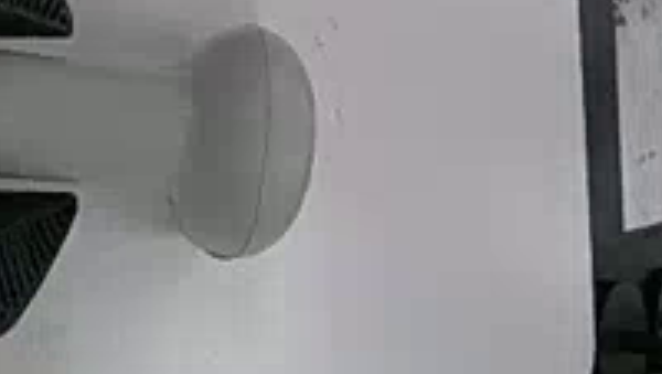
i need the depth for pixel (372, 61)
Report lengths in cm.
approximately 31.6 centimetres
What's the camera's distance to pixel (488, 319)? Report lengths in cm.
approximately 38.2 centimetres
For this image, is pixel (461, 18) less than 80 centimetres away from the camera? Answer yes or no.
yes
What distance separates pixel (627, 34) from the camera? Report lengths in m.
approximately 2.196 metres
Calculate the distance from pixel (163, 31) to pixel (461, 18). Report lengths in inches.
approximately 6.9 inches
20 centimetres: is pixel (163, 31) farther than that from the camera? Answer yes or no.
yes
